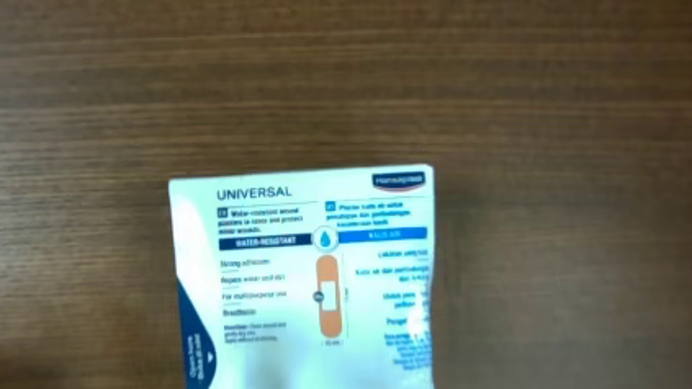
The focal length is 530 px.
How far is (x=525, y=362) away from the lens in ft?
0.680

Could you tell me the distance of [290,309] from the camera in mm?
154

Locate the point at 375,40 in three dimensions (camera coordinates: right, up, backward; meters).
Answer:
(0.010, 0.059, -0.208)

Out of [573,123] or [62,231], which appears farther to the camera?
[573,123]

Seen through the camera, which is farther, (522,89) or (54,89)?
(522,89)

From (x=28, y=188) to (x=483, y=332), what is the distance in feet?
0.586

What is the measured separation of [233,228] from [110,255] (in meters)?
0.063

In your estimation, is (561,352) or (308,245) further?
(561,352)

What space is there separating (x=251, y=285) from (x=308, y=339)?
0.023m

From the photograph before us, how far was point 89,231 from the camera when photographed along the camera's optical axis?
186 mm

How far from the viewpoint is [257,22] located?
20.2 centimetres

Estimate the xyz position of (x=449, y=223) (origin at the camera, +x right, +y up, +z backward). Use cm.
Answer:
(3.8, -1.1, -20.7)

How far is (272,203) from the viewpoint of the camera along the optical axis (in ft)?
0.517

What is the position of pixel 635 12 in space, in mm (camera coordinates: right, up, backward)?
(113, 71, -226)

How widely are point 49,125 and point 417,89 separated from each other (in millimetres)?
139

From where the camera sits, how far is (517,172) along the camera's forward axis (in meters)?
0.213

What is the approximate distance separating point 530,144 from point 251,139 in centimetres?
10.7

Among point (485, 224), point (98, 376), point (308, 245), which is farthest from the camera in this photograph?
point (485, 224)

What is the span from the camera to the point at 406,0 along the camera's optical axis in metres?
0.212

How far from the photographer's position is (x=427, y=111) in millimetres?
209

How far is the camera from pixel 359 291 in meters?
0.158

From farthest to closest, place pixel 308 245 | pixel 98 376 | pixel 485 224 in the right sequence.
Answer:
pixel 485 224, pixel 98 376, pixel 308 245

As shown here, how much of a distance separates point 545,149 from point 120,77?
164 mm
